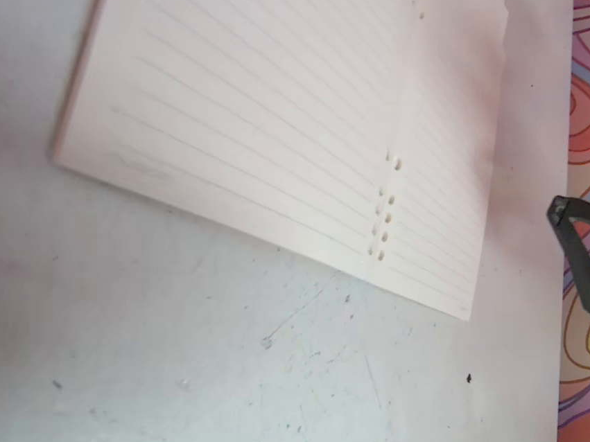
Judging by eye, pixel (218, 307) is 16.4 cm from the camera.
Judging by eye, pixel (295, 47) is 19.3 cm from the camera.
Judging by eye, pixel (482, 311) is 35.9 cm from the camera.
